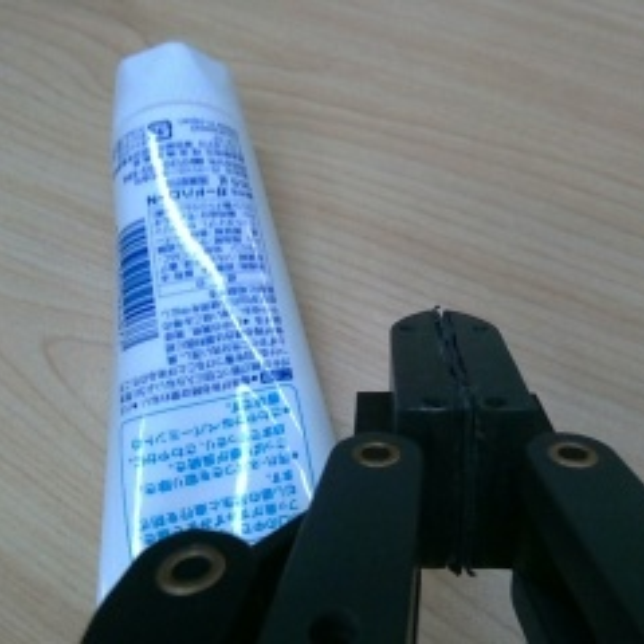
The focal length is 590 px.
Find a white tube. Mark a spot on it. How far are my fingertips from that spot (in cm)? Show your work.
Where the fingertips would meet: pixel (437, 355), depth ≈ 11.2 cm
White tube: pixel (218, 444), depth ≈ 12.8 cm
Ahead = object depth - fingertip depth = 12.8 - 11.2 = 1.6 cm
Right of the fingertips ≈ -4.7 cm
Down from the fingertips ≈ 2.0 cm
Total distance = √(ahead² + right² + down²) = √(1.6² + (-4.7)² + 2.0²) = 5.4 cm
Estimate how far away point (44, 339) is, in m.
0.166
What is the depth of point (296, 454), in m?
0.130
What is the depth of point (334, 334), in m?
0.162
